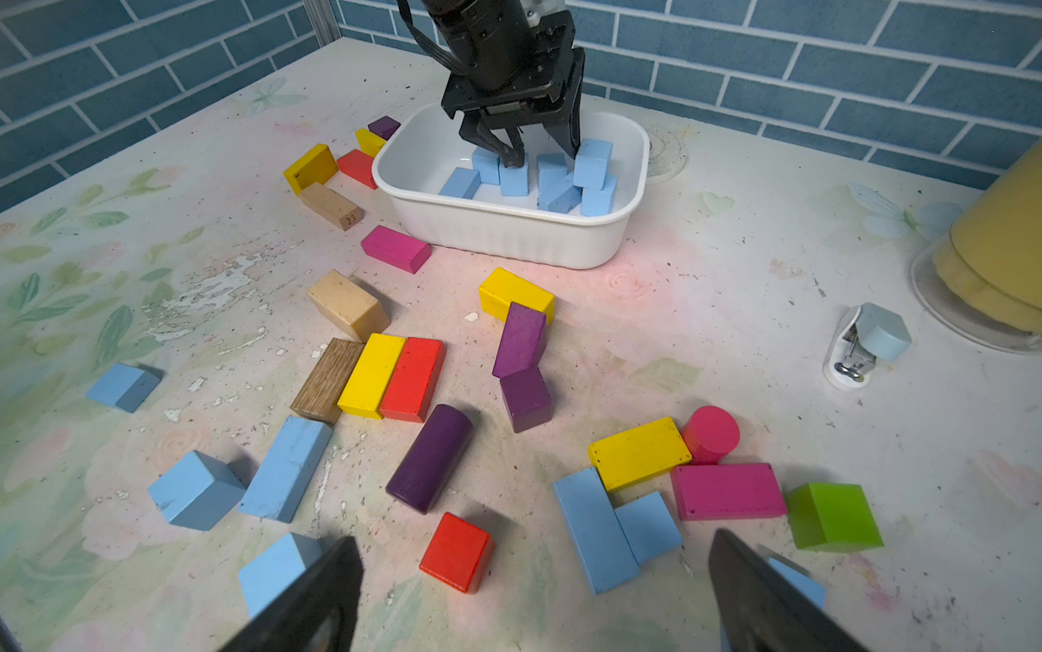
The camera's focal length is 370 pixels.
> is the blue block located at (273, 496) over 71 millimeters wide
No
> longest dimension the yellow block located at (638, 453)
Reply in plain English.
I'd say 60 millimeters.
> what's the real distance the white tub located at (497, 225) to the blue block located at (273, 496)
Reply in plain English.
Just about 245 millimeters.
